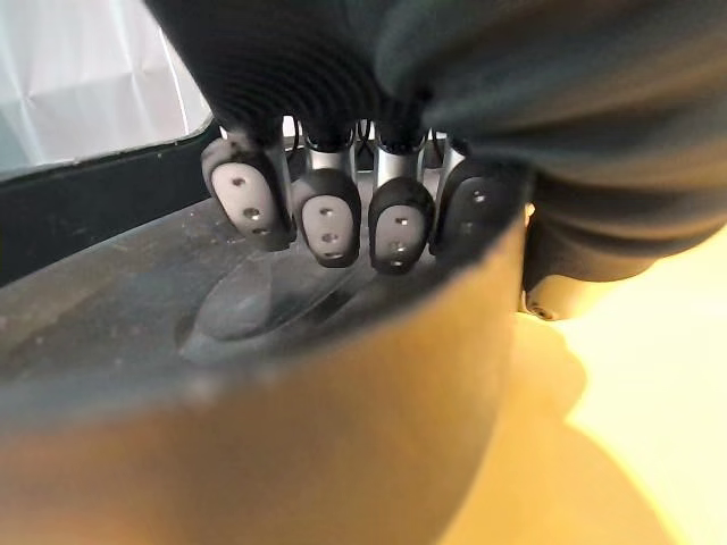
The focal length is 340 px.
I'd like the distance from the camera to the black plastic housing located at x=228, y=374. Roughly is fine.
About 5 cm
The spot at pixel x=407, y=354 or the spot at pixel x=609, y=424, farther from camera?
The spot at pixel x=609, y=424
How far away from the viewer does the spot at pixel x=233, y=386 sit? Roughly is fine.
About 5 cm
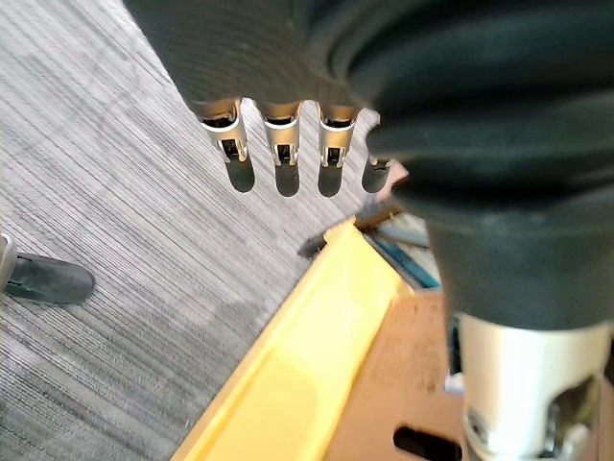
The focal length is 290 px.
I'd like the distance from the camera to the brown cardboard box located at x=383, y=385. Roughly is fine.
About 39 cm
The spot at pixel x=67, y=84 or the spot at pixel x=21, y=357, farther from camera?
The spot at pixel x=67, y=84
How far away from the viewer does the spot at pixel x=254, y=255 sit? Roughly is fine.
About 62 cm
